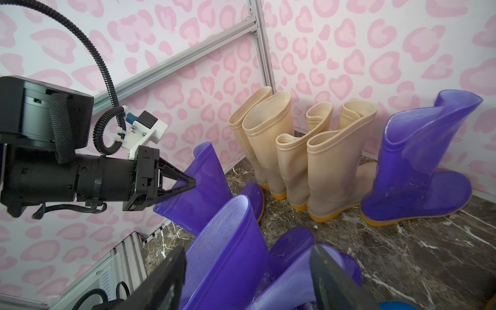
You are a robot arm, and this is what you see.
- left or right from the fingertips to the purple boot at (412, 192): right
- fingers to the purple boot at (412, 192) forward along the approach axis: 21.4 centimetres
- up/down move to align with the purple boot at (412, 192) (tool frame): down 12.3 centimetres
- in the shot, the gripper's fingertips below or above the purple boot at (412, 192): below
